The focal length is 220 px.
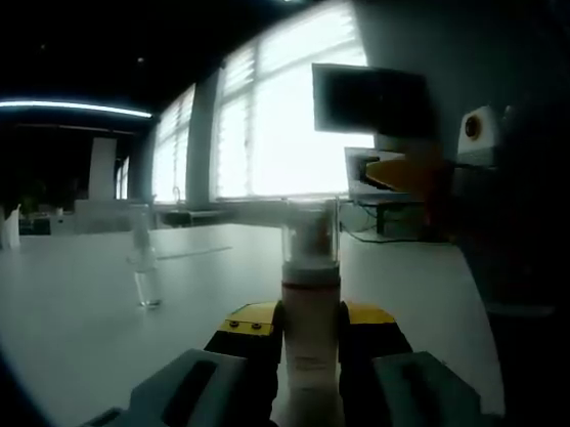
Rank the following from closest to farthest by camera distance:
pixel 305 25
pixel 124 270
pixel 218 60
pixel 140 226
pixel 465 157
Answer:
pixel 465 157
pixel 140 226
pixel 124 270
pixel 305 25
pixel 218 60

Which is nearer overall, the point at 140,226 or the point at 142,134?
the point at 140,226

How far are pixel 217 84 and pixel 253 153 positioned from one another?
1331 millimetres

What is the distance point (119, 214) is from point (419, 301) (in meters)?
1.33

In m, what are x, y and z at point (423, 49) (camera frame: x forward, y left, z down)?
(0.794, -0.786, -0.946)

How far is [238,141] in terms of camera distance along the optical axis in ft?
6.97

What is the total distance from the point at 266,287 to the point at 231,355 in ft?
0.85

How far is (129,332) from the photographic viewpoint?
0.501 feet

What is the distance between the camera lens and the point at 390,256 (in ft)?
1.45

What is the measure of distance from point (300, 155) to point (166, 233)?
114.1 cm

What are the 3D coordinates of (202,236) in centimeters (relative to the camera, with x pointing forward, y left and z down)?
(84.3, 33.9, 9.3)

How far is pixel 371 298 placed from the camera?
0.815 ft

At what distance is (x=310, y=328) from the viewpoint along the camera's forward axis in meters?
0.09

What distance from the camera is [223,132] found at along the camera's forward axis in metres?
2.29

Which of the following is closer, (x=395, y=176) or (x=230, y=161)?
(x=395, y=176)

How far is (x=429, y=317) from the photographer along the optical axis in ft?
0.57

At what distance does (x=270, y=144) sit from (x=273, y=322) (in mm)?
1866

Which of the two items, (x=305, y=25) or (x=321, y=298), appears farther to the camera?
(x=305, y=25)

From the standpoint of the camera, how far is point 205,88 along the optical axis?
2.58 m

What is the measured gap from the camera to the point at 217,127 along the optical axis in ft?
7.84

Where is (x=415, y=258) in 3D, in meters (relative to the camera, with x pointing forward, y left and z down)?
(0.401, -0.280, 0.099)

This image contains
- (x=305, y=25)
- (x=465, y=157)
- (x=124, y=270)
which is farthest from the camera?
(x=305, y=25)

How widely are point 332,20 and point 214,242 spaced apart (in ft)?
6.63
